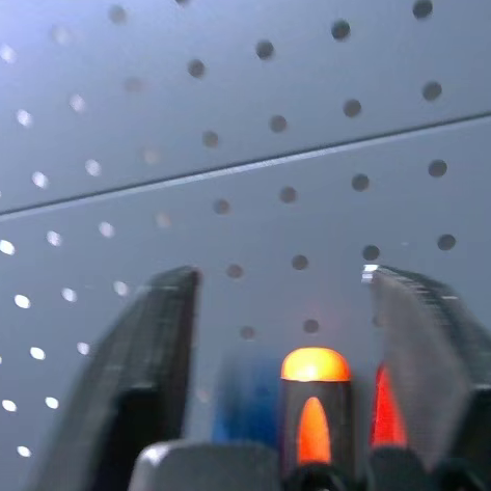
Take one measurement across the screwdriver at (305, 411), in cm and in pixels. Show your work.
Real span ≈ 2.3 cm
Edges: (281, 411), (351, 411)
Span in the image = 351 − 281 = 70 px
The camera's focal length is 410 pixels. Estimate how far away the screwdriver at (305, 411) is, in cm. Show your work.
Distance = focal length × real span ÷ span in the image = 410 × 2.3 ÷ 70 = 13.5 cm
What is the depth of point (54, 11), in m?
0.142
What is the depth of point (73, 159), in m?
0.152
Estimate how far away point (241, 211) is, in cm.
14.8
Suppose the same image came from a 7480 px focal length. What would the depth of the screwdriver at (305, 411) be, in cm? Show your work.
Distance = focal length × real span ÷ span in the image = 7480 × 2.3 ÷ 70 = 245.8 cm
